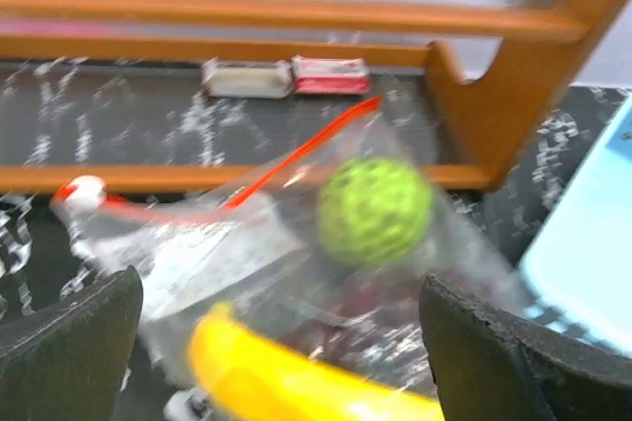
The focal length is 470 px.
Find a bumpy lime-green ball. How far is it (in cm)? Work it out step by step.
Location: (376, 203)
Edge pixels: (319, 211), (431, 211)
Span in pixels = 431 - 319 = 112 px
Real span: about 7.5 cm
Distance = focal length * real span / span in pixels = 470 * 7.5 / 112 = 31.5 cm
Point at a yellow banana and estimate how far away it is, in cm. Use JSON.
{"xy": [313, 408], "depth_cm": 19.9}
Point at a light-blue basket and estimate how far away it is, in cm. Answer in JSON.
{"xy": [600, 261], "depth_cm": 36.9}
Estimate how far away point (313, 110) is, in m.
0.45
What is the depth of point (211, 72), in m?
0.45
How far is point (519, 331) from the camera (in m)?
0.10
